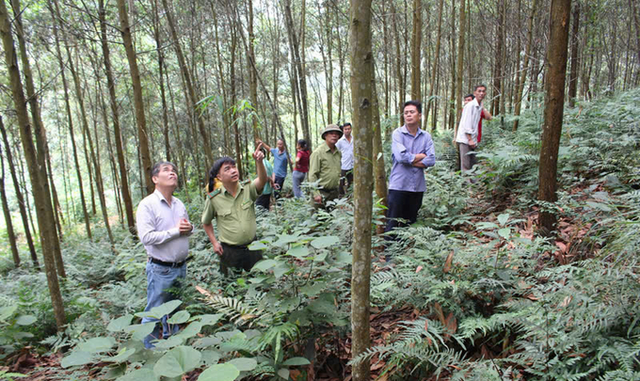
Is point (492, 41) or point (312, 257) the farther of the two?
point (492, 41)

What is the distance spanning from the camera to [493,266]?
247 centimetres

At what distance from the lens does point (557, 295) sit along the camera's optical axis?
2.05 metres

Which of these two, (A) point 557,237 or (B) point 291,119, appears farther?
(B) point 291,119

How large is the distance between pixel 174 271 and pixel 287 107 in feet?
47.0

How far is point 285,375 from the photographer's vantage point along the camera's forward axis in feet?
6.54

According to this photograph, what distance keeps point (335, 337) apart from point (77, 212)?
2161cm

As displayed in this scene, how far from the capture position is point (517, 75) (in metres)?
9.37

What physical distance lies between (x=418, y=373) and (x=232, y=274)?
199 cm

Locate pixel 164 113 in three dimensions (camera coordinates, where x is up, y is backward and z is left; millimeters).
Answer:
(1948, -8539, 3933)

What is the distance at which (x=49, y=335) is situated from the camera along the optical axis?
3906 mm

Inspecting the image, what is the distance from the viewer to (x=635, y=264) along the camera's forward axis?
1959mm

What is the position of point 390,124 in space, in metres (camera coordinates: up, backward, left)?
(1.91, -9.78, -2.03)

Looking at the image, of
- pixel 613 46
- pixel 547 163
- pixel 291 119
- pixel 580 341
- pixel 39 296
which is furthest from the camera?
pixel 291 119

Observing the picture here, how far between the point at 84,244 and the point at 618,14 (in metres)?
16.2

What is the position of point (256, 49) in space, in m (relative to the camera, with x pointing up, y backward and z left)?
(5.95, -14.25, 2.68)

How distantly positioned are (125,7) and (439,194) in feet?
16.7

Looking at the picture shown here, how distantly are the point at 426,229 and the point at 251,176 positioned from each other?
36.5 ft

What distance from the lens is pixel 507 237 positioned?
224 centimetres

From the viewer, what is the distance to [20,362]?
11.2ft

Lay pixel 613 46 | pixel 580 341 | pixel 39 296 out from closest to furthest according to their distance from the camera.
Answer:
pixel 580 341, pixel 39 296, pixel 613 46

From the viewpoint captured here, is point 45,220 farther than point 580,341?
Yes

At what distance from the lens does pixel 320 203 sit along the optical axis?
4.82 m
